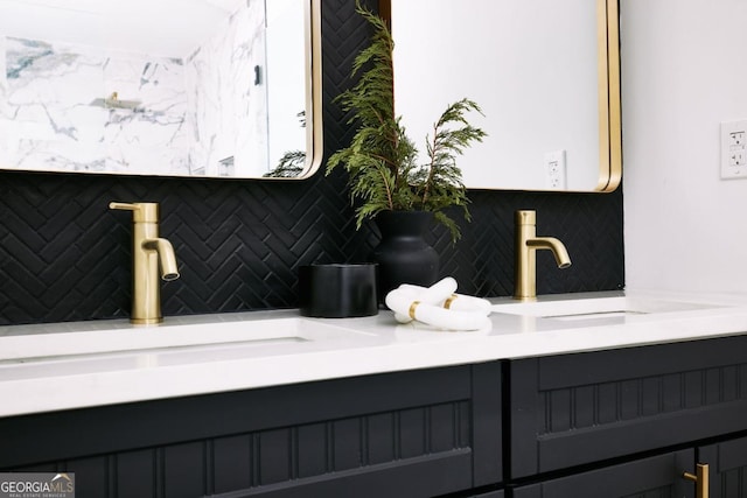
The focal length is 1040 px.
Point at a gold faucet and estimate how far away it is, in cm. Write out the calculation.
Location: (147, 261)
Endpoints: (144, 202), (152, 323)
Size in the image = √((152 - 144)² + (323 - 202)²) = 121 px
Actual size ≈ 18.1 cm
Depth = focal length × actual size / size in the image = 1040 × 18.1 / 121 = 155.6 cm
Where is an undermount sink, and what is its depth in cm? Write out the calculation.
Location: (598, 308)
Endpoints: (493, 310), (719, 306)
Size in the image = √((719 - 493)² + (310 - 306)²) = 226 px
Actual size ≈ 40.7 cm
Depth = focal length × actual size / size in the image = 1040 × 40.7 / 226 = 187.3 cm
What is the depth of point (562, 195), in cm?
204.9
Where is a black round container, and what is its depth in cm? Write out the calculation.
Location: (337, 290)
Endpoints: (299, 290), (375, 290)
Size in the image = 375 - 299 = 76 px
Actual size ≈ 11.3 cm
Depth = focal length × actual size / size in the image = 1040 × 11.3 / 76 = 154.6 cm
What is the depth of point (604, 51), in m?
2.092
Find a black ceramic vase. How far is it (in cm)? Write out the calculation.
Location: (404, 251)
Endpoints: (404, 282), (405, 211)
Size in the image = √((405 - 404)² + (282 - 211)²) = 71 px
Actual size ≈ 11.4 cm
Depth = focal length × actual size / size in the image = 1040 × 11.4 / 71 = 167.0 cm
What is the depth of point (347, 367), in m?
1.261
